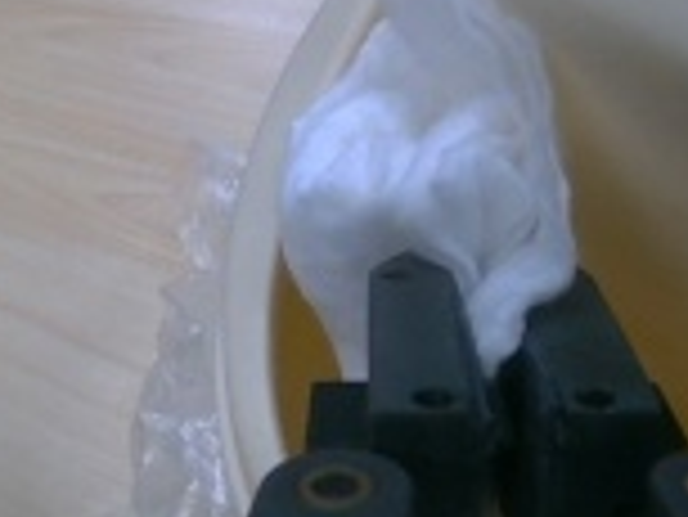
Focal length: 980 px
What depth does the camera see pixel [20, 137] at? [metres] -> It's 0.358 m away.
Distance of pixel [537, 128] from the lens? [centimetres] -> Estimated at 12.7 cm.
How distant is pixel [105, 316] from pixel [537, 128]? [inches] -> ~8.1 in
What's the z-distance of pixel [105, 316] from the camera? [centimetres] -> The camera is 30.4 cm from pixel [105, 316].
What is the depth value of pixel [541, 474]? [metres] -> 0.083 m or so.
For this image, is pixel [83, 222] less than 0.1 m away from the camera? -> No.
